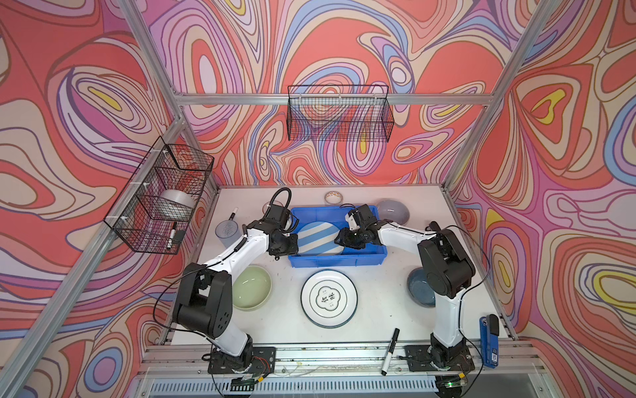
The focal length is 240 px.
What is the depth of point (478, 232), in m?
1.037
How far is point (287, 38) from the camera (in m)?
0.807
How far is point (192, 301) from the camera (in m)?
0.465
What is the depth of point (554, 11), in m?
0.718
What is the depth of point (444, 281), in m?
0.528
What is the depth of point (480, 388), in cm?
68.9
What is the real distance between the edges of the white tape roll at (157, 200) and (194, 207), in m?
0.099
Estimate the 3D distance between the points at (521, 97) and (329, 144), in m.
0.711
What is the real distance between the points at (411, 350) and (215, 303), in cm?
63.0
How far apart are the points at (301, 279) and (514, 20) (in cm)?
111.0
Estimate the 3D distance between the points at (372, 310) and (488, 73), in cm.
94.3
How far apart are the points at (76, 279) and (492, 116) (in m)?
1.398
